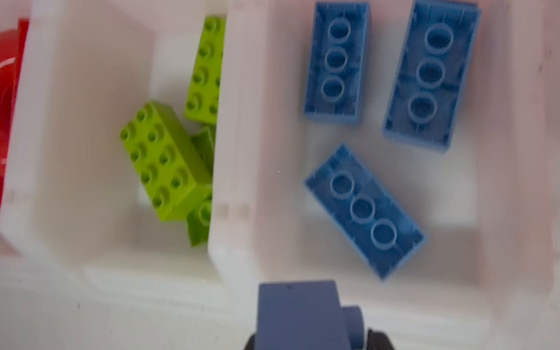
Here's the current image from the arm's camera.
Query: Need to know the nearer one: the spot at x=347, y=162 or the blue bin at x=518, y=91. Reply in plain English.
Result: Looks like the blue bin at x=518, y=91.
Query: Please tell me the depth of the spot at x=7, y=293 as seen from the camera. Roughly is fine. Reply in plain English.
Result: That's 32 centimeters.
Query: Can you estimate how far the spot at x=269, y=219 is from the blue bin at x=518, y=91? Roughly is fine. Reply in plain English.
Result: Around 12 centimeters.
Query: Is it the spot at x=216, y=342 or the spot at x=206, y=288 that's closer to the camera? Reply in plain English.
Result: The spot at x=206, y=288 sits closer.
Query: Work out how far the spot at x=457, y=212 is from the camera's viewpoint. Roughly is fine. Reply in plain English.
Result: 21 centimeters.
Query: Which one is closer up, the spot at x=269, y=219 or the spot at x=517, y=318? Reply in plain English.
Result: The spot at x=517, y=318 is in front.
